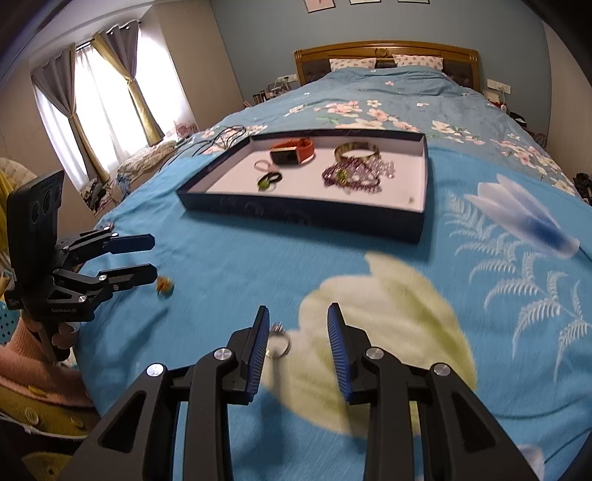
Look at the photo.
- the point at (366, 338) camera range (millimetres): 91
- the point at (187, 281) depth (from camera) (millimetres): 194
- deeper of the point at (436, 114) and the point at (156, 253): point at (436, 114)
- the point at (373, 123) depth value (millimetres): 519
- d(the point at (373, 123), the point at (413, 375)) (millimetres): 628
